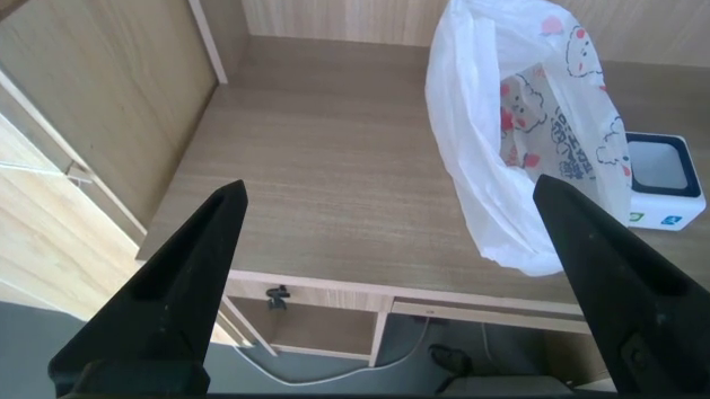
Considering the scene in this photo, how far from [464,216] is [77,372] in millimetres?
429

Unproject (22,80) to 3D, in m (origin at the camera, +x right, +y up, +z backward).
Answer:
(-0.265, 0.095, -0.293)

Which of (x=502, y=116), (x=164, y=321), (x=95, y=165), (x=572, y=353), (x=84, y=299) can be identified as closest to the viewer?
(x=164, y=321)

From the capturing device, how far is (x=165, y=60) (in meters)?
0.465

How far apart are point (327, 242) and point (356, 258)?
0.039 meters

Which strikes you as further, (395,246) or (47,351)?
(47,351)

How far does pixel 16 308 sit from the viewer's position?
1.094 meters

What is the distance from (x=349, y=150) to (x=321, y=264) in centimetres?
17.6

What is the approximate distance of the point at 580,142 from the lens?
41.6 centimetres

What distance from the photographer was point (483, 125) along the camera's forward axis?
0.361 m

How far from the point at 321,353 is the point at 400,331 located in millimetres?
233

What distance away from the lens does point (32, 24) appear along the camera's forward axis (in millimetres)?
296

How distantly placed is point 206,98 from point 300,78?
151 mm

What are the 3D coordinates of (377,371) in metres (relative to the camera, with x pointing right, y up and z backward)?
(0.057, -0.452, -0.968)

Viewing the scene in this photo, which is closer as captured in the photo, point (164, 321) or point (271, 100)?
point (164, 321)

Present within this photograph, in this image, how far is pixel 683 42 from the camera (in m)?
0.628

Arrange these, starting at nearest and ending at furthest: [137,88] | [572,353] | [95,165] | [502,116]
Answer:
[95,165] → [137,88] → [502,116] → [572,353]

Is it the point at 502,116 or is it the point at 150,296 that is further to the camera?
the point at 502,116

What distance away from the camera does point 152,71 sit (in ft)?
1.464

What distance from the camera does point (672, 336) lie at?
72 millimetres

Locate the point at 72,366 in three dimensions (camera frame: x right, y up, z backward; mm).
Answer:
(-50, -30, -64)

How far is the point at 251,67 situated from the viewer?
2.031 ft

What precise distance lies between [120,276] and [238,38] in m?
0.433
